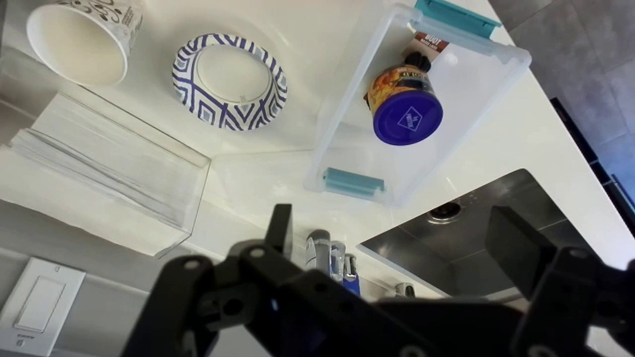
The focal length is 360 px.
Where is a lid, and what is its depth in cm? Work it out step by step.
Position in the image: (407, 120)
Opposite edges: (374, 131), (440, 104)
Apparent size = √((440 − 374)² + (131 − 104)²) = 71 px
Actual size ≈ 8.4 cm
Distance from the camera = focal length × actual size / apparent size = 360 × 8.4 / 71 = 42.6 cm
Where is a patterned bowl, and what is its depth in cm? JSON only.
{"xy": [241, 110], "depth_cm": 53.9}
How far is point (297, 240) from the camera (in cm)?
85.8
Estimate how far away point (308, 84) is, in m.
0.524
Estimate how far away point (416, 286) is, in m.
1.069
